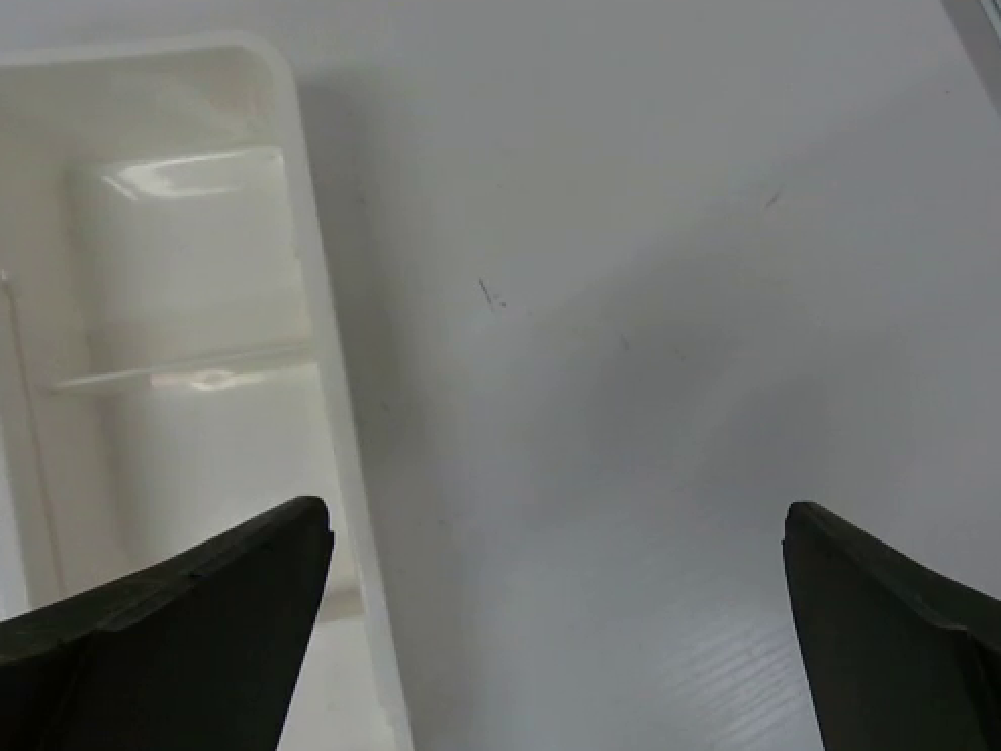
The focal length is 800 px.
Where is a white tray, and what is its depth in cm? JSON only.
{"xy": [124, 189], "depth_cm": 27.6}
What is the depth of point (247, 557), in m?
0.116
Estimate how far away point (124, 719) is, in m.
0.085
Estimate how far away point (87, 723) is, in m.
0.079
